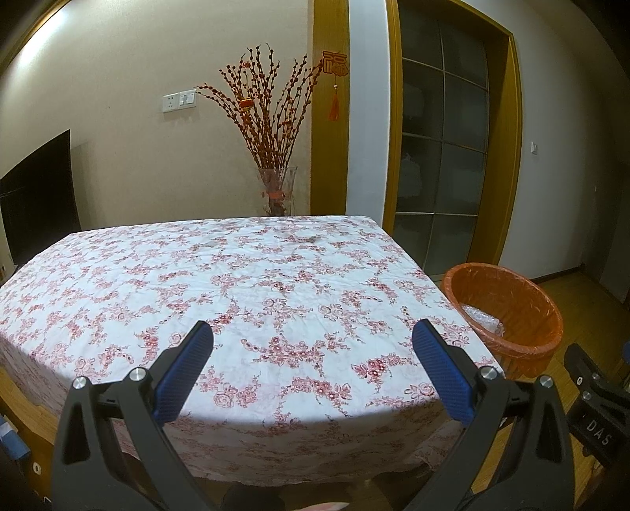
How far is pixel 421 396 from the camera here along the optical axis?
0.192m

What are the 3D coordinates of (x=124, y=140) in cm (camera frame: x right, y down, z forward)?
(-91.8, -56.5, 80.4)

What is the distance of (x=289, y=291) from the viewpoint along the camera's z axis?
357mm

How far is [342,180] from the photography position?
1.037 m

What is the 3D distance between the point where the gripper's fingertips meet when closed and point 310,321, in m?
0.173

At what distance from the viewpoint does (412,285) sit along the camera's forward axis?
1.234 feet

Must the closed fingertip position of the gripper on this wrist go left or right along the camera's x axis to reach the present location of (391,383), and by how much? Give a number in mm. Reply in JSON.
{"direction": "right", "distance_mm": 79}

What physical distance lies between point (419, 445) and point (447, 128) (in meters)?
1.660

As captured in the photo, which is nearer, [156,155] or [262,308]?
[262,308]

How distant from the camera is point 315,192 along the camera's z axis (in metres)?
1.055

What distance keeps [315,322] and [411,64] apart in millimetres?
1569

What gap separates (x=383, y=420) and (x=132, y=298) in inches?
15.42

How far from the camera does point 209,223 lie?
2.096ft

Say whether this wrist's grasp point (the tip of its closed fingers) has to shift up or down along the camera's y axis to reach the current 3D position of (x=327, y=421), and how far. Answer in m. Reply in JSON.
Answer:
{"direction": "down", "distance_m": 0.111}

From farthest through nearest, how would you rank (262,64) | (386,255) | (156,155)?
1. (156,155)
2. (262,64)
3. (386,255)

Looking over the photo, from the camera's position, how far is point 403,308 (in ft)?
1.055

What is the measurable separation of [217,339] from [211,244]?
1.002 ft

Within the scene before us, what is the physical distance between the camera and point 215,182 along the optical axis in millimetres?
990

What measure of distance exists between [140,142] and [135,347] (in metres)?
1.075

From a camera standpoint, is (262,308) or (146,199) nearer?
(262,308)

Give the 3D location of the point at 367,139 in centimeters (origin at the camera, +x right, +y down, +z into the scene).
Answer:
(24.6, -52.8, 98.0)

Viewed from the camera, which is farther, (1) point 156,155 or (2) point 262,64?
(1) point 156,155

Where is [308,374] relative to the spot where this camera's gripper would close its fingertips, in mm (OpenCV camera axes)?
(-5, 83, 93)

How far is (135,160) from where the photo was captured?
86.5cm

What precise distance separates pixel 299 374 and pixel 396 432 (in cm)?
13.4

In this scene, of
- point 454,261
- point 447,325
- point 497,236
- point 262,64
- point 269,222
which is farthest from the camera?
point 454,261

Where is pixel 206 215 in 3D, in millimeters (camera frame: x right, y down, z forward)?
(-501, -194, 1049)
